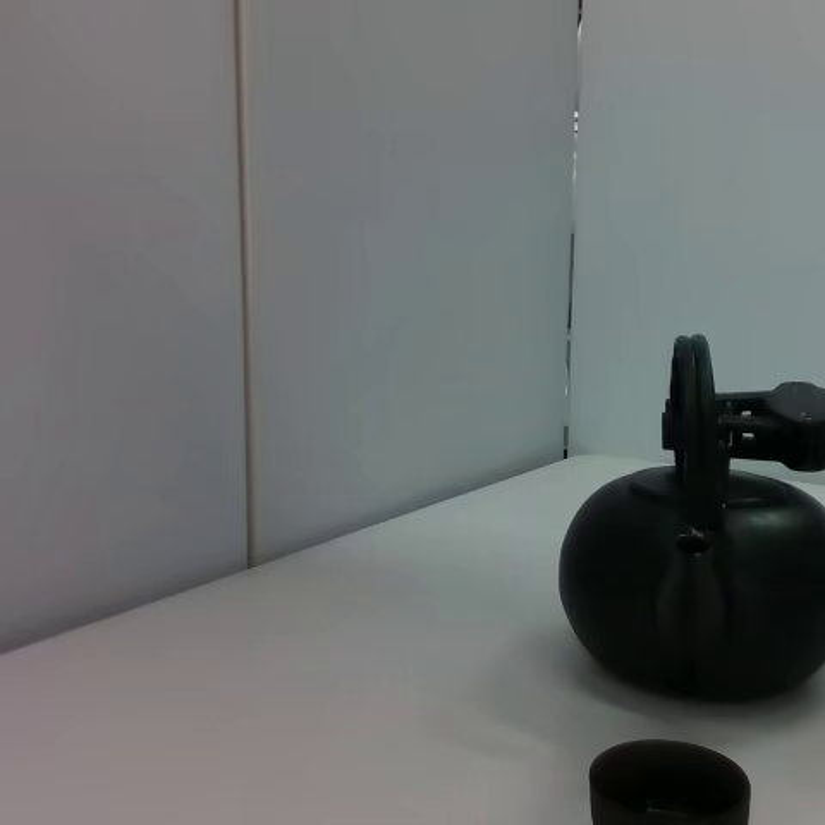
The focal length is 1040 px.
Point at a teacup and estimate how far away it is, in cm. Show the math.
Pixel: (669, 793)
Endpoints: (590, 782), (748, 782)
Apparent size = 748 - 590 = 158 px
True size ≈ 5.0 cm
Depth = focal length * true size / apparent size = 1040 * 5.0 / 158 = 32.9 cm
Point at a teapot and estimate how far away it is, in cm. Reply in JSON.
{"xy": [705, 586], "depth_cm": 40.9}
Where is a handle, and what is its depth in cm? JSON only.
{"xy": [688, 415], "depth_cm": 44.0}
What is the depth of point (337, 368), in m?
0.679
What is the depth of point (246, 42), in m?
0.588
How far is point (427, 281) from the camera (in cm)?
75.1
